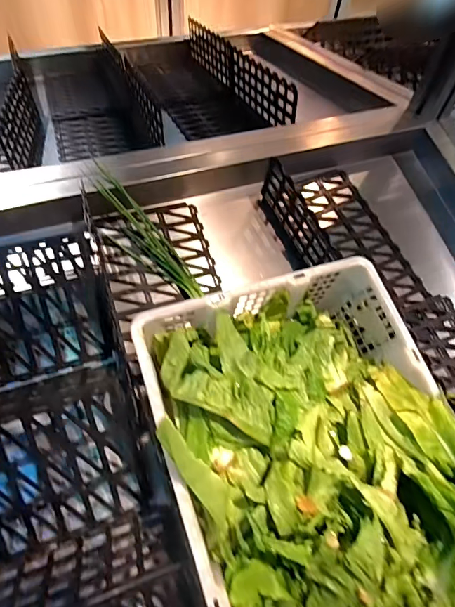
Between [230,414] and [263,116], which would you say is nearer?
[230,414]

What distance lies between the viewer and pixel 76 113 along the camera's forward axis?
40.67 inches

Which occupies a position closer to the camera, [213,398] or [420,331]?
[213,398]

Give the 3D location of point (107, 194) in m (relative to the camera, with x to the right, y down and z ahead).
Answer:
(-0.205, -0.186, 0.686)

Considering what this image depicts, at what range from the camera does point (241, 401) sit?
458 mm

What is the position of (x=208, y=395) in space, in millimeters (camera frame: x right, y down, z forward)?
(-21, 102, 446)

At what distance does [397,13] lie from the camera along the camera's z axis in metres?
1.370

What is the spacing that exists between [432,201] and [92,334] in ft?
2.360

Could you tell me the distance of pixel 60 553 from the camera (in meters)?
0.518

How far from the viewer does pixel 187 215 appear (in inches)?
29.54

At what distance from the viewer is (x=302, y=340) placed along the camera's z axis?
0.537m

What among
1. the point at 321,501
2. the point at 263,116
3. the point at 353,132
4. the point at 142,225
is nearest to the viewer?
the point at 321,501

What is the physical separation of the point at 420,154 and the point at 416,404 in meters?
0.619

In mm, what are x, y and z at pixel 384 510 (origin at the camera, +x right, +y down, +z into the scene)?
(156, 205, 399)

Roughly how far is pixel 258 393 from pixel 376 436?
154 millimetres

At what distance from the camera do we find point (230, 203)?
0.794 m

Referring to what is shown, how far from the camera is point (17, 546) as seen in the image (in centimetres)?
52.5

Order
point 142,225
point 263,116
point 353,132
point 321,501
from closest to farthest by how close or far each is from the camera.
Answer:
point 321,501
point 142,225
point 353,132
point 263,116

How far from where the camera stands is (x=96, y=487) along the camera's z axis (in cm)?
55.9

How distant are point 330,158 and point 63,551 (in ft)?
2.763

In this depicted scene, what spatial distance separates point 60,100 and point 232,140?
528 mm

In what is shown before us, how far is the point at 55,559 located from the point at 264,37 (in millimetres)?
1583
